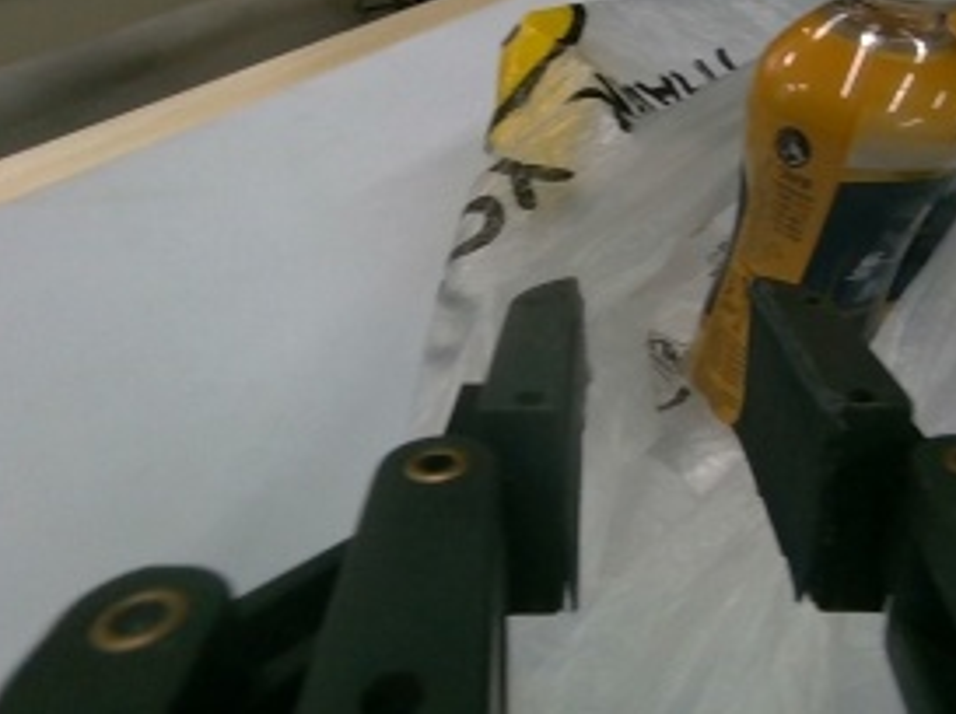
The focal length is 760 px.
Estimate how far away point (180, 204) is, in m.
0.337
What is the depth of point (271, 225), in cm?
33.1
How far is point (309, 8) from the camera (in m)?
2.016
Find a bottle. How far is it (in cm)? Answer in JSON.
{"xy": [866, 85], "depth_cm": 18.1}
